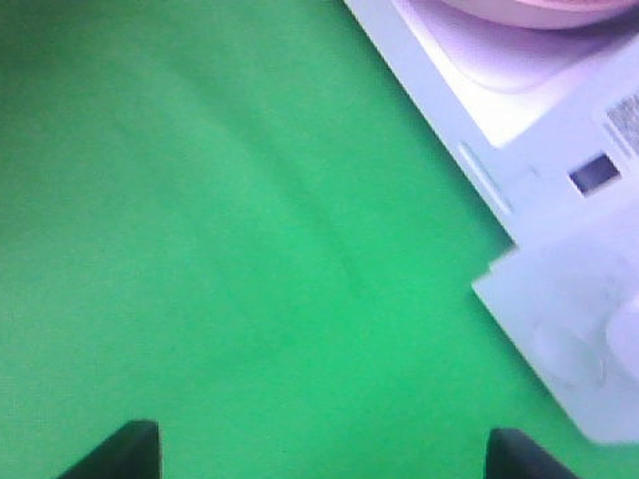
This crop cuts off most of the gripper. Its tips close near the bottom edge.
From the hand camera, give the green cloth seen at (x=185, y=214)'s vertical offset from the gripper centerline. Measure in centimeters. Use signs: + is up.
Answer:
0.4
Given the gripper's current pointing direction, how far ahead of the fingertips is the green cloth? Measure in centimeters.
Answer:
17.8
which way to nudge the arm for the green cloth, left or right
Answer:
left
